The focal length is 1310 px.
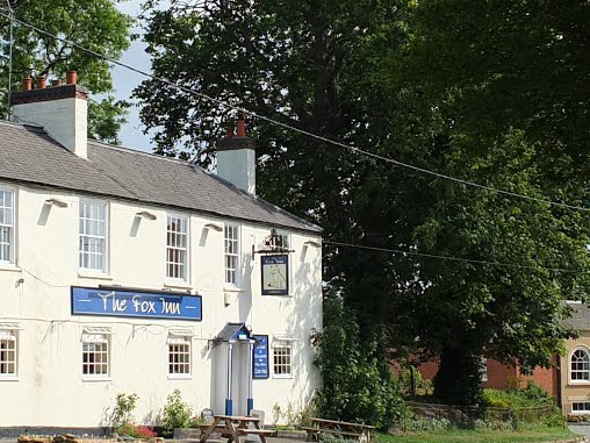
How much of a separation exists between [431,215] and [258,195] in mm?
7010

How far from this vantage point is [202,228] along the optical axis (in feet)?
123

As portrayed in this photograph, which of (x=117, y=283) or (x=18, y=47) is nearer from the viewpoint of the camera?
(x=117, y=283)

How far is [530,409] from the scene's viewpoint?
54078 mm

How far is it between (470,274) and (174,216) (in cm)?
1271

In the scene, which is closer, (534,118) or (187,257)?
(534,118)

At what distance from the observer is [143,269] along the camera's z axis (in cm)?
3476

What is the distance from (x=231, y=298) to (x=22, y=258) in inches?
362

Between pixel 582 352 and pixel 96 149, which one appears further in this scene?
pixel 582 352

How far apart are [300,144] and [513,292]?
365 inches

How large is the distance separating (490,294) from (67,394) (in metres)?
18.7

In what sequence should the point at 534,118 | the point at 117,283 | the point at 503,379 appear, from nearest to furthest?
the point at 534,118 < the point at 117,283 < the point at 503,379

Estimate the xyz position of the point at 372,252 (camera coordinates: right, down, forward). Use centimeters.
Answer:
(275, 112, 4672)

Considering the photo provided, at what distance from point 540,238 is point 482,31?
28.3 m

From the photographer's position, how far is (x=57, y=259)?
31.8 m

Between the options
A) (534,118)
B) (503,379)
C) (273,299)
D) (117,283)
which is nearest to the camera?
(534,118)

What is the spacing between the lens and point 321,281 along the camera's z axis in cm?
4377

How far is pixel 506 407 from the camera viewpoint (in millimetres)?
53078

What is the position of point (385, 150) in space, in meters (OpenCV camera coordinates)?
(3.02, -2.38, 43.89)

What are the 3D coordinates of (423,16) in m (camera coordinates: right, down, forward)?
(1.98, -3.15, 20.08)

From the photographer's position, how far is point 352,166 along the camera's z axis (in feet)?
149

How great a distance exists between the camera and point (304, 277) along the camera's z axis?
4278 cm

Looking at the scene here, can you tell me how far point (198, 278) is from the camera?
3699 cm
